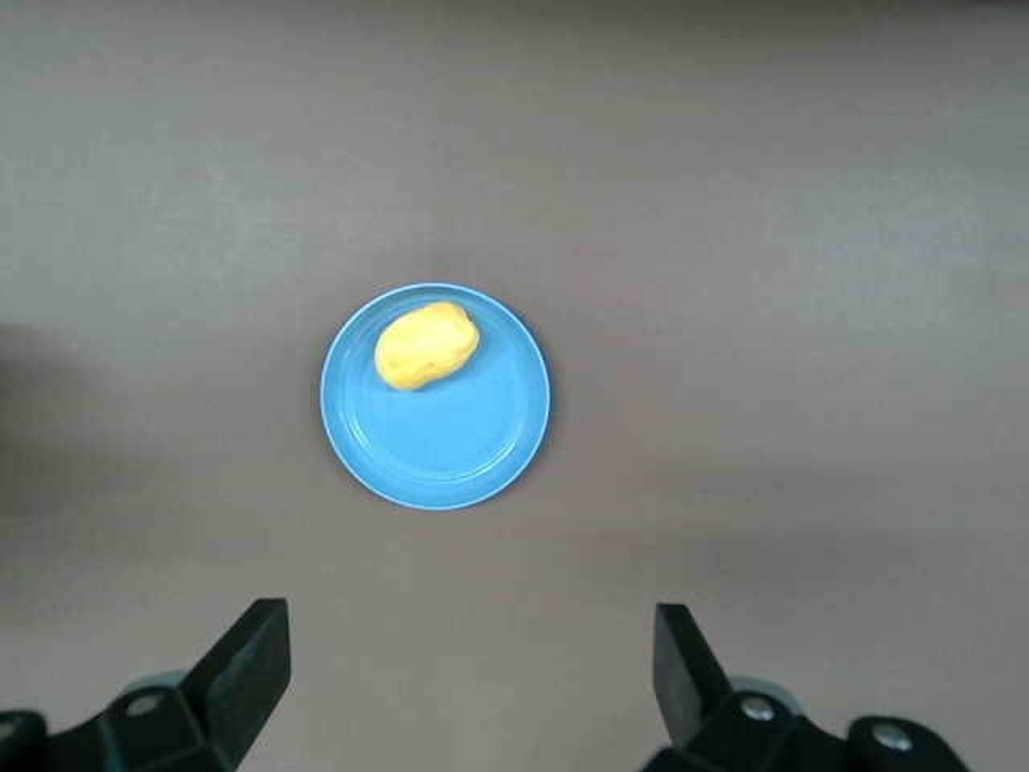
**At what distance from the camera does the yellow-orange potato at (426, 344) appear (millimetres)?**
roughly 510mm

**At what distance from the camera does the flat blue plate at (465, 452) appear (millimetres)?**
roughly 562mm

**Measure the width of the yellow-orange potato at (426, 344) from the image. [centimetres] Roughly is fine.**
roughly 6cm

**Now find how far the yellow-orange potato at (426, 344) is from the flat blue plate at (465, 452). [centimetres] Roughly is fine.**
roughly 11cm

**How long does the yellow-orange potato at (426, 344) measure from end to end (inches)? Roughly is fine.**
roughly 3in

